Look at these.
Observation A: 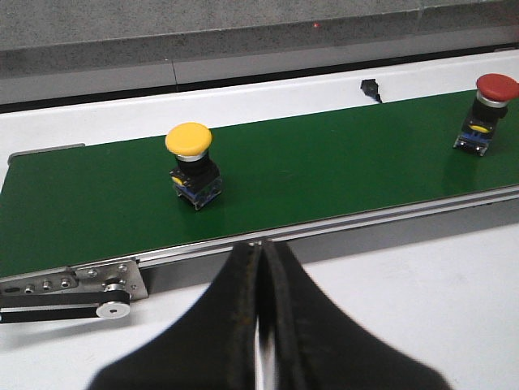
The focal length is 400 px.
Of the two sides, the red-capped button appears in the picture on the right.
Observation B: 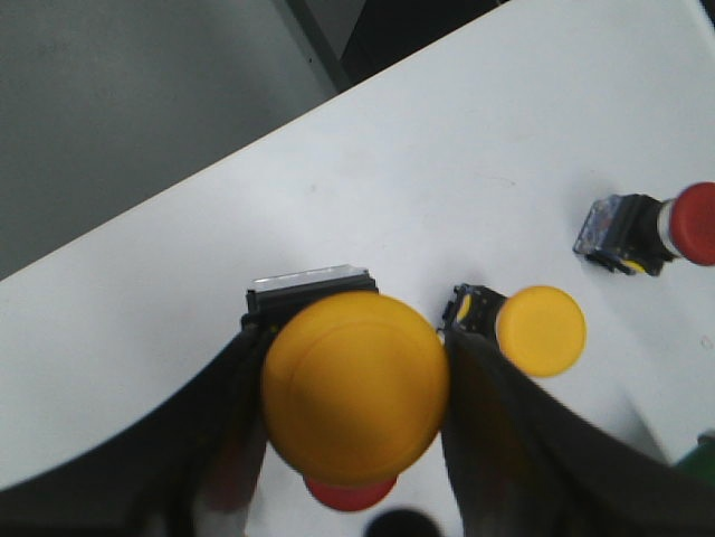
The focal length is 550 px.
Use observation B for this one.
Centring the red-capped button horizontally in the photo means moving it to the left.
